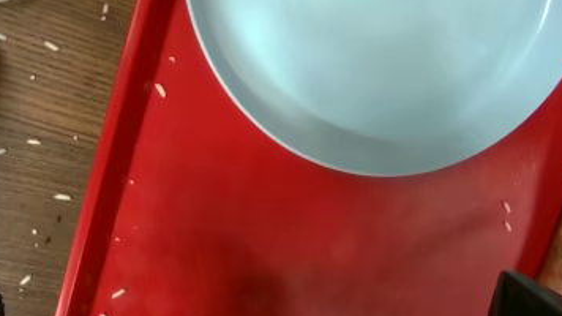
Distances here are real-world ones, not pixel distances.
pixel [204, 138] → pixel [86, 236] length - 0.06 m
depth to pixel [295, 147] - 0.21 m
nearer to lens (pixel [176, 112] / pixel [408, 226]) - pixel [176, 112]
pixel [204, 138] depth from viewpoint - 0.22 m
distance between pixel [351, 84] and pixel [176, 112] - 0.08 m
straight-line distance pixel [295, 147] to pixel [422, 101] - 0.07 m
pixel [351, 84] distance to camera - 0.23 m
